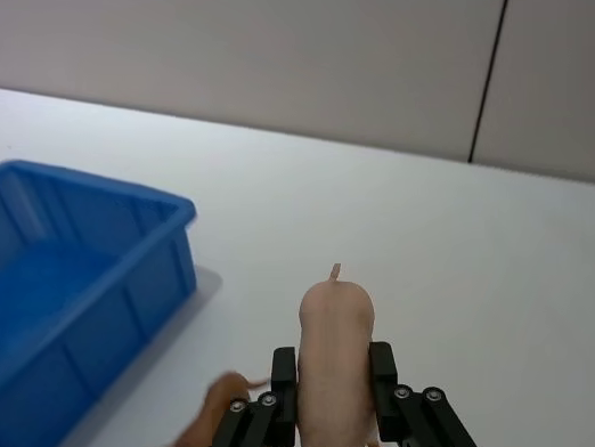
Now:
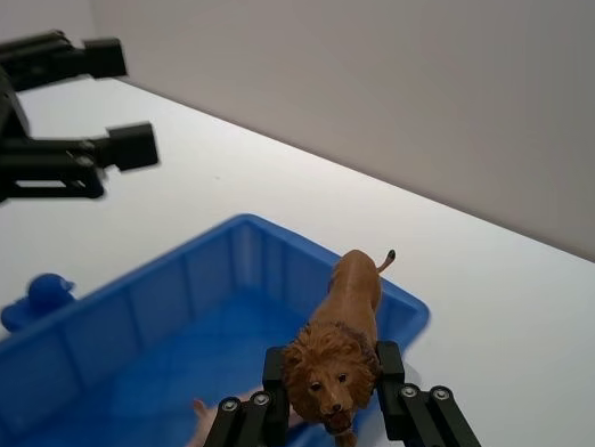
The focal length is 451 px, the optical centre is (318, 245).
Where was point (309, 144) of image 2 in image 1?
[118, 100]
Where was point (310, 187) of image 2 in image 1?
[119, 139]
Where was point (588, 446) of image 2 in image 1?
[376, 296]
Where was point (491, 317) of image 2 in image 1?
[296, 214]
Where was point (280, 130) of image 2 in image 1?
[86, 92]
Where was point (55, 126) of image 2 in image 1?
out of view
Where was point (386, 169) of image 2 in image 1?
[198, 108]
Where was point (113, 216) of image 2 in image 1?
out of view
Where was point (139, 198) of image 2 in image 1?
out of view
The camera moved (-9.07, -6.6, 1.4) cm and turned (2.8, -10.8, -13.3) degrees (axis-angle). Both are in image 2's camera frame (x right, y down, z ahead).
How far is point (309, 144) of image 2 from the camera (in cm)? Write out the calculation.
Match in image 1: (118, 100)
Lens distortion: small
Corrected for the turn = (118, 100) rotated by (-2.8, 10.8, 13.3) degrees = (247, 101)
Parallax in x = 247 - 309 = -62 px
Pixels from centre = 247 - 318 = -71 px
Depth = (focal length · move right - pixels from centre · move ahead) / parallax = (451 · (-9.07) - (-71) · 1.4) / (-62) = (-4090.57 - (-99.4)) / (-62) = -3991.17 / (-62) = 64.4 cm
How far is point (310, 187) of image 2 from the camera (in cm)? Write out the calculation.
Match in image 1: (119, 139)
Lens distortion: small
Corrected for the turn = (119, 139) rotated by (-2.8, 10.8, 13.3) degrees = (239, 137)
Parallax in x = 239 - 310 = -71 px
Pixels from centre = 239 - 318 = -79 px
Depth = (focal length · move right - pixels from centre · move ahead) / parallax = (451 · (-9.07) - (-79) · 1.4) / (-71) = (-4090.57 - (-110.6)) / (-71) = -3979.97 / (-71) = 56.1 cm
